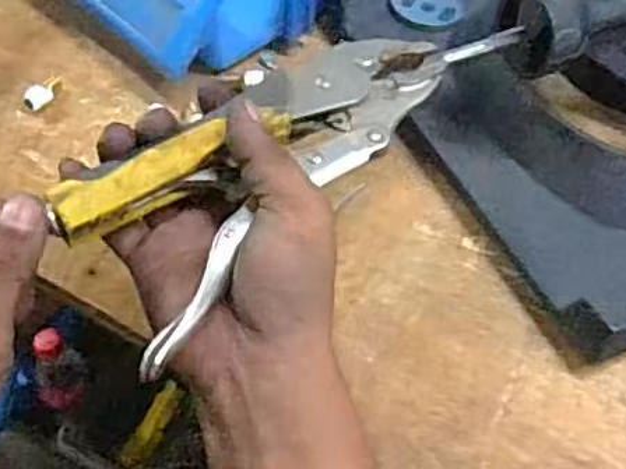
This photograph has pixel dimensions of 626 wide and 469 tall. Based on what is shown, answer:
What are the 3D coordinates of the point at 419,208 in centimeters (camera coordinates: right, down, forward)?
(6.1, -1.5, 45.7)

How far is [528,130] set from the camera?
462 millimetres

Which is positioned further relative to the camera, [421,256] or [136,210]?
[421,256]

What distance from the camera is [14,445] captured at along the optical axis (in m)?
1.191

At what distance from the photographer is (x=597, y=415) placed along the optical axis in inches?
15.31

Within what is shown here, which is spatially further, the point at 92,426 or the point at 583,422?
the point at 92,426

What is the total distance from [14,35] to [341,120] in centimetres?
27.0

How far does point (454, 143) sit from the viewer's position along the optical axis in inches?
18.20

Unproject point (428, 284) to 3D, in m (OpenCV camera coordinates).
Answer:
(0.061, 0.026, 0.428)

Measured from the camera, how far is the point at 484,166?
0.454 metres

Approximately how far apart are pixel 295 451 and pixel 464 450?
99mm

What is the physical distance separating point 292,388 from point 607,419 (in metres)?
0.170

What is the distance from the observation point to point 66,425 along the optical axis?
2.917ft

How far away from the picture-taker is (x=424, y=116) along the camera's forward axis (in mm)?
469

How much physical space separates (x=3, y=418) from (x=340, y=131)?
0.741 metres

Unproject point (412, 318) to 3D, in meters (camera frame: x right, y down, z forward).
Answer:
(0.052, 0.044, 0.416)

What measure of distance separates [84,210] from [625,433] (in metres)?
0.270

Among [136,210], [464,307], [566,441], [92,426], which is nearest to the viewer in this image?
[136,210]

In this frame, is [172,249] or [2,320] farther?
[172,249]

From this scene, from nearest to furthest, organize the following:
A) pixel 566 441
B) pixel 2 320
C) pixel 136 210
1. pixel 2 320
2. pixel 136 210
3. pixel 566 441

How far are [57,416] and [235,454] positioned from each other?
644 mm

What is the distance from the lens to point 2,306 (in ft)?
0.965

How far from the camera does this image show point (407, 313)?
417 mm
